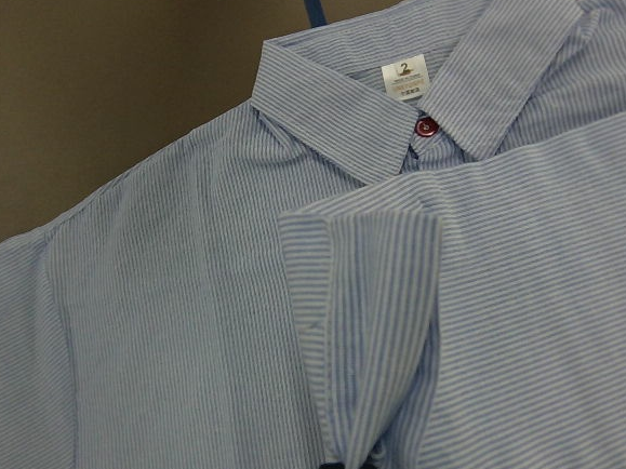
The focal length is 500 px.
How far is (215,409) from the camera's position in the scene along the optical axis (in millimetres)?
296

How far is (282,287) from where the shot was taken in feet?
0.974

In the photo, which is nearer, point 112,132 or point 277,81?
point 277,81

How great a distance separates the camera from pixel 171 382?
1.000ft

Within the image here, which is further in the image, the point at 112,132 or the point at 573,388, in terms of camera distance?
the point at 112,132

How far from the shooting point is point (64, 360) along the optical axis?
327 mm

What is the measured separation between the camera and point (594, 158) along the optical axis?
10.40 inches

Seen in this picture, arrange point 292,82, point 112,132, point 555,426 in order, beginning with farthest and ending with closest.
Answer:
1. point 112,132
2. point 292,82
3. point 555,426

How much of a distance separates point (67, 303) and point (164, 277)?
2.93 inches

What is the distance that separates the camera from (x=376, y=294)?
0.159 metres

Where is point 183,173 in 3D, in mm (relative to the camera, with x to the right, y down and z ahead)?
(-85, -40, 326)

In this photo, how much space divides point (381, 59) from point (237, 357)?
0.651ft

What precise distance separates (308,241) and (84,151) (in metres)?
0.237

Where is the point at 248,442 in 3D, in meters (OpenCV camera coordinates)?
(-0.037, 0.119, 0.288)

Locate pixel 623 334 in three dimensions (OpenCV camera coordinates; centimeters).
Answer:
(15.3, 4.9, 24.9)

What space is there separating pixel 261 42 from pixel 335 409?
25.0cm

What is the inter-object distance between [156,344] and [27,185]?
0.510ft

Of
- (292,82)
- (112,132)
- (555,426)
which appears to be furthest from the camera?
(112,132)

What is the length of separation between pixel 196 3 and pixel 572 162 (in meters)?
0.261

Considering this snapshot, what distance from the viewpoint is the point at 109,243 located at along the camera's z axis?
330 mm

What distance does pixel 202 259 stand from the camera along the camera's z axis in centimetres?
31.1

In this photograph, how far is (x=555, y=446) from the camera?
249 mm

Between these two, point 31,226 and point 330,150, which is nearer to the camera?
point 330,150
